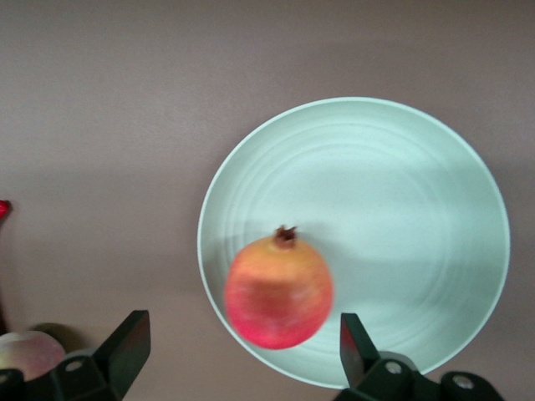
Q: Which way along the image's horizontal axis does the green plate at pixel (x=378, y=184) need to go to meet the fruit at pixel (x=279, y=288)? Select left or right.
A) left B) right
A: A
Q: in the photo, does the fruit at pixel (x=279, y=288) have to go down or up to get to the green plate at pixel (x=378, y=184)?
A) down B) up
A: B
